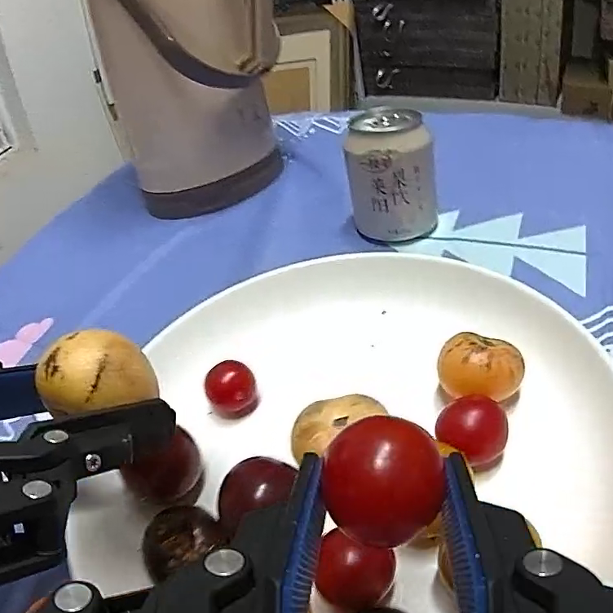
How wide does the red tomato located at [385, 482] measure? Give it in centimeters. Leave out the unit.
Answer: 2.7
Camera-to-red tomato located at [385, 482] range? Give it in centimeters. Leave out the unit.
Answer: 10.1
